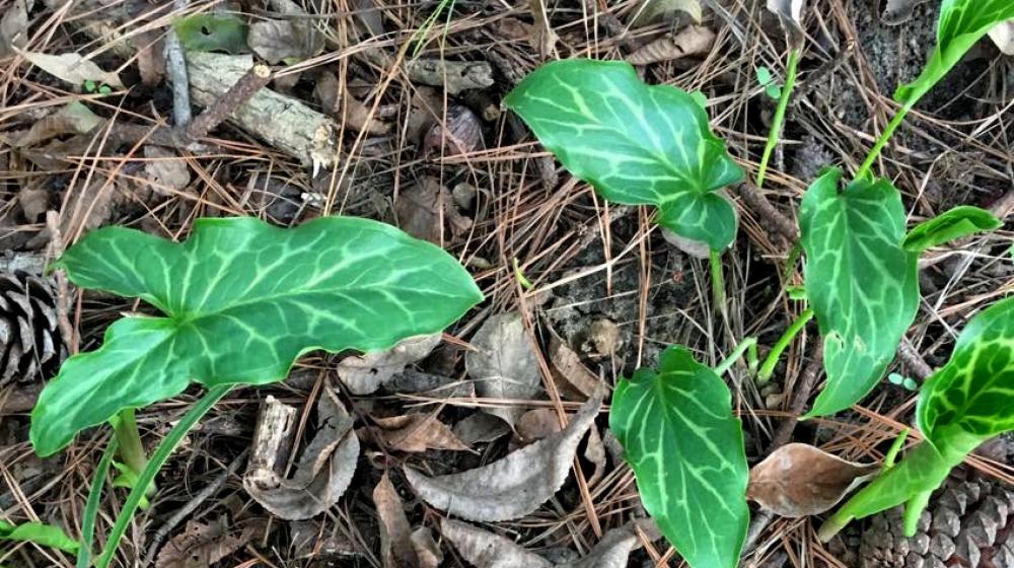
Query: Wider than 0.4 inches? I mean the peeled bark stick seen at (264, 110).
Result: yes
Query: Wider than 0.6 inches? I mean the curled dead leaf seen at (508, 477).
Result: yes
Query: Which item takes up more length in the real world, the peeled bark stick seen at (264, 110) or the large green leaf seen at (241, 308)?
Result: the large green leaf
